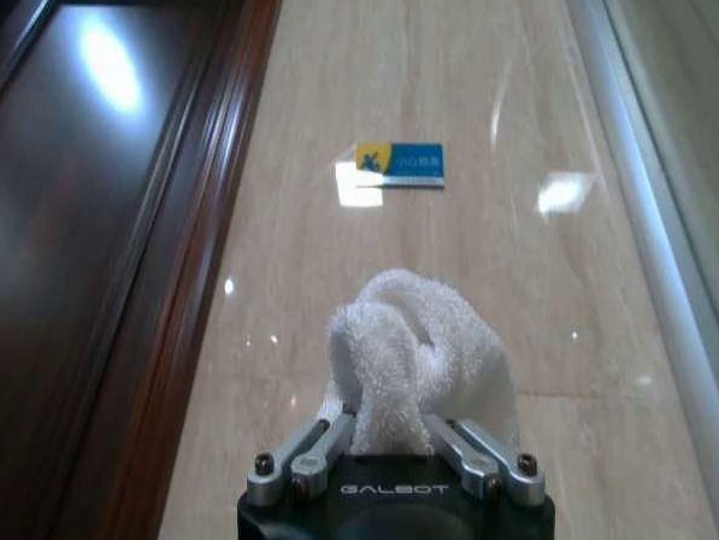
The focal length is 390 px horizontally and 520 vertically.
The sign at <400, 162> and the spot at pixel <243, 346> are 28 centimetres apart.
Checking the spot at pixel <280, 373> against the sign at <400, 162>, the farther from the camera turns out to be the sign at <400, 162>.
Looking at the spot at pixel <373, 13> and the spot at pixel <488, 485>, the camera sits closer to the spot at pixel <488, 485>.
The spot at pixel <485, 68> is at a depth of 63 centimetres.
